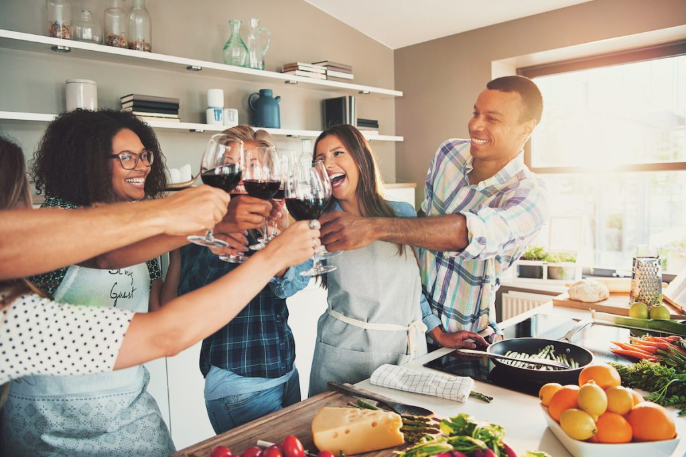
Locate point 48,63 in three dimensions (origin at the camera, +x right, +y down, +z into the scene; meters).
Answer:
(-1.59, -0.89, 2.80)

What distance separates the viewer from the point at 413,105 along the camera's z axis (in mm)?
4598

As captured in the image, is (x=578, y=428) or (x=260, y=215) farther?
(x=260, y=215)

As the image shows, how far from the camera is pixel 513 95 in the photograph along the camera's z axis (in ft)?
5.78

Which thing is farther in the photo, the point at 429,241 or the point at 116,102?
the point at 116,102

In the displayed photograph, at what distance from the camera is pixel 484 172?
1819 mm

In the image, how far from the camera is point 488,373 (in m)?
1.48

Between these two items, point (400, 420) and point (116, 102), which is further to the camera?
point (116, 102)

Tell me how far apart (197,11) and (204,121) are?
0.71 m

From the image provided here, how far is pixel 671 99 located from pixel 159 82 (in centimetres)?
343

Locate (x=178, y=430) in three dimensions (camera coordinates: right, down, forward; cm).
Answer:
(-84, 103, 263)

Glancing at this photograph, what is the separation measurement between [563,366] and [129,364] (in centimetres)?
107

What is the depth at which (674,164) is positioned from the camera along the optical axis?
11.7 ft

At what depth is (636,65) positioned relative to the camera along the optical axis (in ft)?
12.2

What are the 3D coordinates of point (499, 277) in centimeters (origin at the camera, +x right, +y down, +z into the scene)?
(55, 17, 182)

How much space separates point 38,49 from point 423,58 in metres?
2.94

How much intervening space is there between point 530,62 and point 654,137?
42.0 inches

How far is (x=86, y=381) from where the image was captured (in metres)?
1.35

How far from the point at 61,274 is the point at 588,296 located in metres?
2.14

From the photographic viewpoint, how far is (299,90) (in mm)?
4039

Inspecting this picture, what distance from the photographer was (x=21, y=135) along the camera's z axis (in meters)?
2.76

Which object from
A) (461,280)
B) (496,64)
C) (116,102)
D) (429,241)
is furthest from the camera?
(496,64)

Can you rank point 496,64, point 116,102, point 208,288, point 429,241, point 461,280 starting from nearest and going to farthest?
point 208,288, point 429,241, point 461,280, point 116,102, point 496,64
